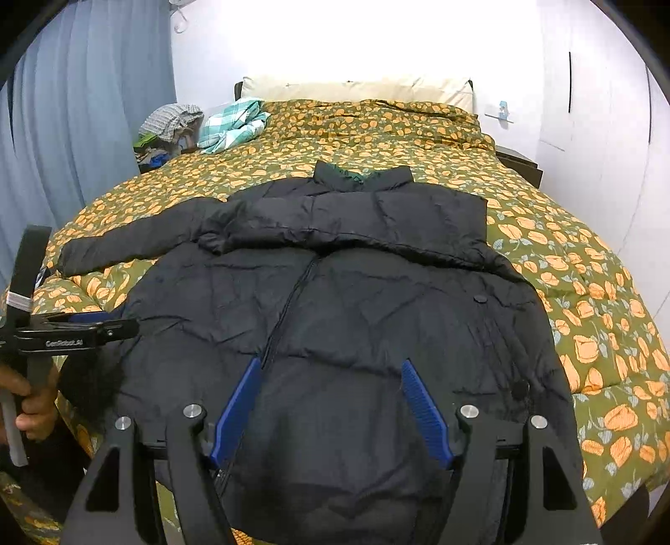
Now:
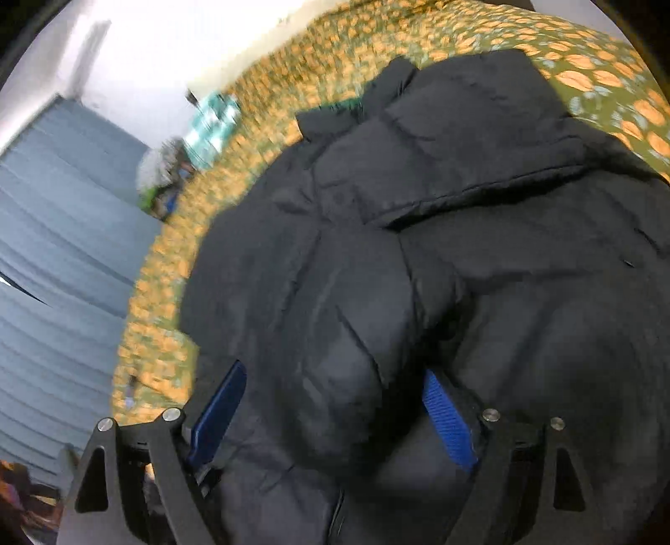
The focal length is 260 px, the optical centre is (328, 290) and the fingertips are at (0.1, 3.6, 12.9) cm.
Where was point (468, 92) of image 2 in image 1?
[429, 207]
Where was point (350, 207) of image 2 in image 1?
[331, 225]
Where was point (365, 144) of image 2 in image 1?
[354, 202]
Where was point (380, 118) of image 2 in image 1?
[371, 195]
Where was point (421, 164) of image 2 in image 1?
[380, 226]
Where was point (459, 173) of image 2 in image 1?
[399, 239]
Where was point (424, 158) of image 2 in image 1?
[384, 225]
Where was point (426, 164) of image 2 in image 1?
[384, 228]
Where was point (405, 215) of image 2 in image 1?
[361, 240]
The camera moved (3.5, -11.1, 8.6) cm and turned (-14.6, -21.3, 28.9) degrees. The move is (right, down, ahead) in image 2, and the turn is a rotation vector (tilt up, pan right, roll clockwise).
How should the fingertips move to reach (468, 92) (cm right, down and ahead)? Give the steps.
Match in image 1: (429, 207)
Lens distortion: too large to triangulate
Depth ~ 14.9 cm
Right of the camera ~ 12.0 cm
Down from the camera ~ -17.0 cm
Offset = (right, down, depth) - fingertips = (12.0, -17.0, 14.9) - (0.1, 3.6, 12.9) = (11.9, -20.6, 2.0) cm
Between the fingers? no
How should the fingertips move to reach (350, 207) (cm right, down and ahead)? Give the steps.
Match in image 1: (331, 225)
Lens distortion: small
With the camera's turn undone = (331, 225) rotated by (14.6, 21.3, -28.9) degrees = (377, 126)
Shift in y = 126 - 207 = -81 px
Pixels from centre = 126 - 290 = -164 px
Depth = (focal length * move down - pixels from centre * move ahead) / shift = (260 * (-11.1) - (-164) * 8.6) / (-81) = (-2886 - (-1410.4)) / (-81) = -1475.6 / (-81) = 18.2 cm
Right of the camera ~ 1.6 cm
Down from the camera ~ -6.1 cm
Offset = (right, down, depth) - fingertips = (1.6, -6.1, 18.2) - (0.1, 3.6, 12.9) = (1.5, -9.7, 5.3) cm
Between the fingers? no
